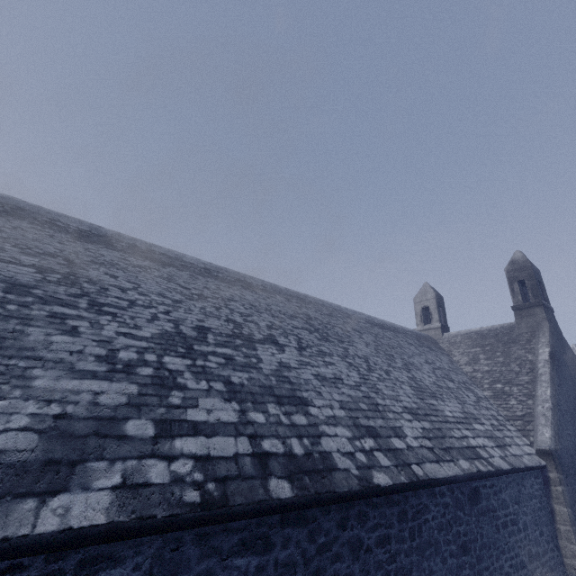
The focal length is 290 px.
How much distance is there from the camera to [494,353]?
48.2 ft

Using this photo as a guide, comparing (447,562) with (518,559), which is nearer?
(447,562)

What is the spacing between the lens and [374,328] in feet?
47.2

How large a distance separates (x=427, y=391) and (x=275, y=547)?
7614 millimetres

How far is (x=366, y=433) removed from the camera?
5.80 meters

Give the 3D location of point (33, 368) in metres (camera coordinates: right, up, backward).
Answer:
(-3.29, -1.04, -3.72)

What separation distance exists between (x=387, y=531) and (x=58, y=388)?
17.6ft

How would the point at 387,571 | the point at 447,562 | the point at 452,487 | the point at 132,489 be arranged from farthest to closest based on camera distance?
1. the point at 452,487
2. the point at 447,562
3. the point at 387,571
4. the point at 132,489

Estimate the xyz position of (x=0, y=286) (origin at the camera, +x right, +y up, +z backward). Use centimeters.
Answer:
(-494, 2, -495)

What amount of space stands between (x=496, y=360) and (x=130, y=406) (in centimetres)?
1620

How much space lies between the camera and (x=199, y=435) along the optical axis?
12.9ft

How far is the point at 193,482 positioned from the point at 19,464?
1656 mm

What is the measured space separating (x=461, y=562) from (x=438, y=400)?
14.6 ft

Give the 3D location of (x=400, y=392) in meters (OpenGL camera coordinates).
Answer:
(3.32, -3.08, -8.45)

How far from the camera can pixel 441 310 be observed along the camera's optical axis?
20.3m

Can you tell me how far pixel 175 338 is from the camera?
5789 millimetres

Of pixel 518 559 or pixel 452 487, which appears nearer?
pixel 452 487

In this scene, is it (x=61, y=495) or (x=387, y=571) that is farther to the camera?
(x=387, y=571)

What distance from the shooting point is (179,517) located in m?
2.94

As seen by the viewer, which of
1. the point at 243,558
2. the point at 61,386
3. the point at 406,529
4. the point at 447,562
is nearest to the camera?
the point at 243,558

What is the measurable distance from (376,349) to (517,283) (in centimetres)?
1065

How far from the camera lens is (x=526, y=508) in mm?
7660

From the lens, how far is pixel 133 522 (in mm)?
2711
